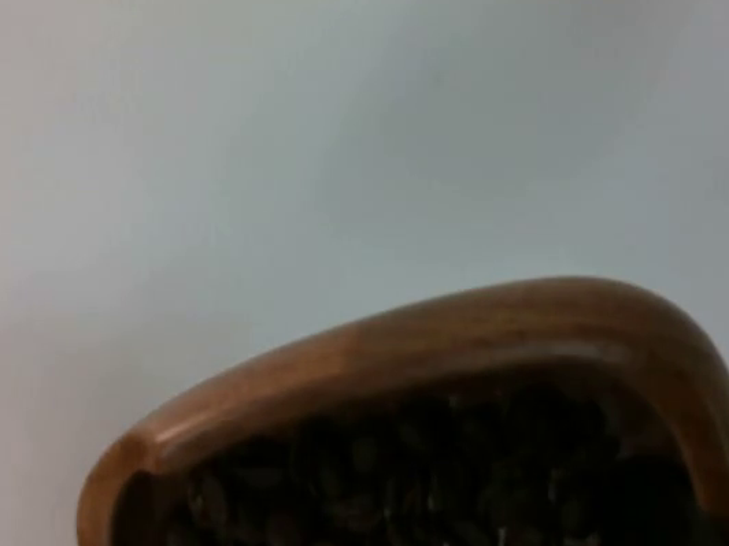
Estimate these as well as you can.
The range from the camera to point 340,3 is 35.9 cm.
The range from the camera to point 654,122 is 34.0 cm.
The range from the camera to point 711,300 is 33.6 cm.
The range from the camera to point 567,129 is 34.5 cm.
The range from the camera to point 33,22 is 38.0 cm.
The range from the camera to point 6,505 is 38.2 cm.
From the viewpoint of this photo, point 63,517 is 37.8 cm away.
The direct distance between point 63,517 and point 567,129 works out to 27.9 cm.
